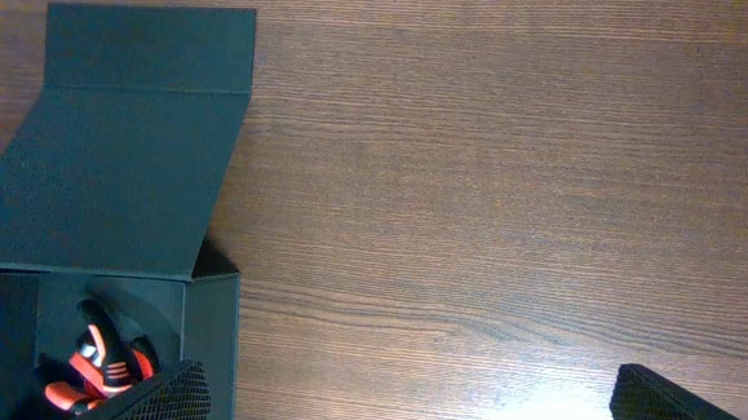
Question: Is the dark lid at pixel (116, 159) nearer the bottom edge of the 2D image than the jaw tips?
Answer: no

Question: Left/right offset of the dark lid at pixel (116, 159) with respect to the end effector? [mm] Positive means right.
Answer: -254

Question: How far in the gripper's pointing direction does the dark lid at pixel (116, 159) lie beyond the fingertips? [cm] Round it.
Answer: 28

